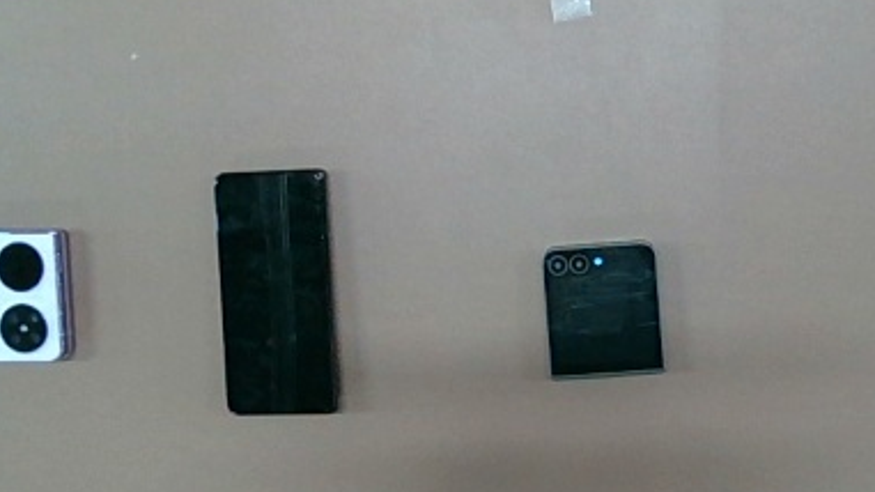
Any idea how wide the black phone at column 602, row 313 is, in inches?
2.7 in

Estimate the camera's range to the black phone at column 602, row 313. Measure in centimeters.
56.5 cm

